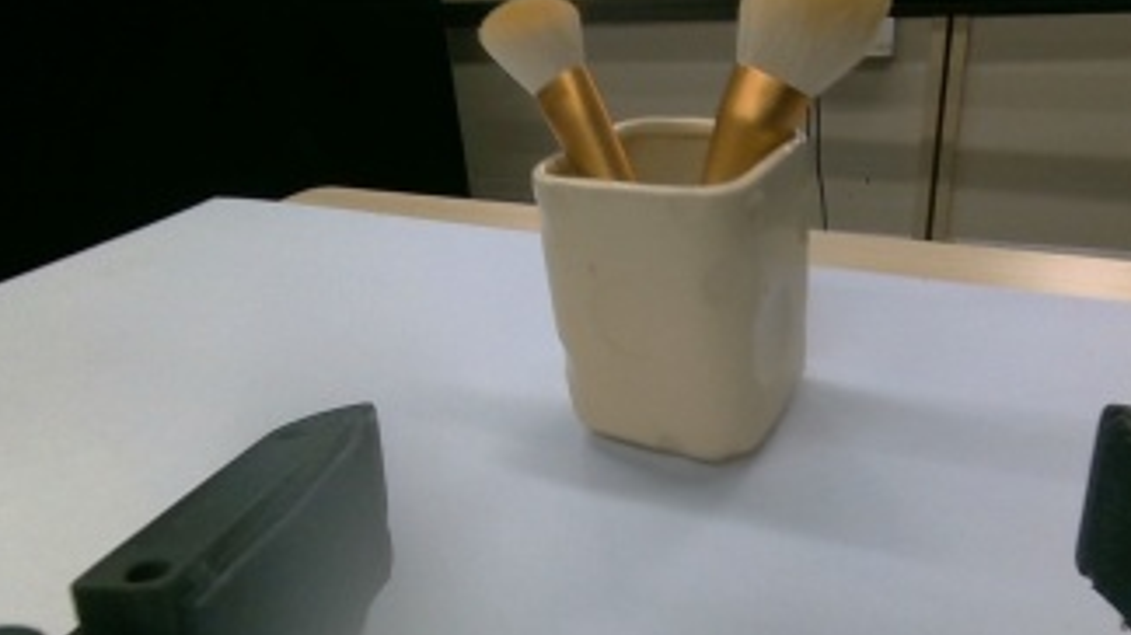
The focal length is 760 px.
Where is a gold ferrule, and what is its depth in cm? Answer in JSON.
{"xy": [570, 102], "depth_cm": 26.2}
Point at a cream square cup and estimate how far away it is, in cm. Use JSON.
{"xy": [675, 252], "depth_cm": 24.0}
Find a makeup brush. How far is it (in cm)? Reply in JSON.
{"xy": [528, 26], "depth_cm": 25.6}
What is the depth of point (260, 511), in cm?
6.9
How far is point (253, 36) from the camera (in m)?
1.190
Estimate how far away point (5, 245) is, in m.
1.019
